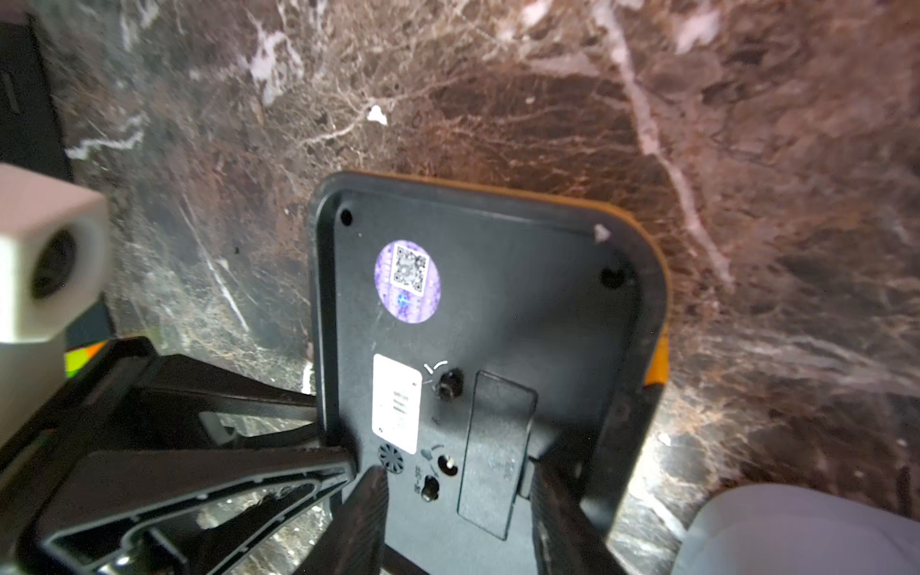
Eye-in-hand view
> find the forward offset of the battery cover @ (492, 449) from the fingertips along the gripper's pointing direction
Measure in metres.
Around 0.006 metres
> How much lateral travel brings the tool tip in line with the battery cover? Measure in metres.
Right 0.011 metres
